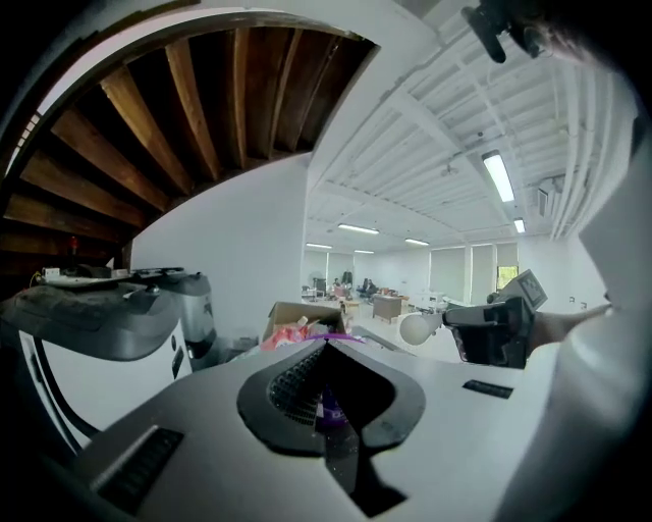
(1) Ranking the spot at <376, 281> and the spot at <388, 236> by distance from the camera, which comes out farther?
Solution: spot at <376, 281>
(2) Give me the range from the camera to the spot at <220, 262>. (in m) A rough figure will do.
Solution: 1.2
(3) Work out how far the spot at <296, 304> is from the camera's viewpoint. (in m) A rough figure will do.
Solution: 1.1
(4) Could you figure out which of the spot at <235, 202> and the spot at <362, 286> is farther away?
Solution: spot at <362, 286>
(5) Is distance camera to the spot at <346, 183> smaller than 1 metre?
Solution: No.
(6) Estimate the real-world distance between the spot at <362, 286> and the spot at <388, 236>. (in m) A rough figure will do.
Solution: 2.0
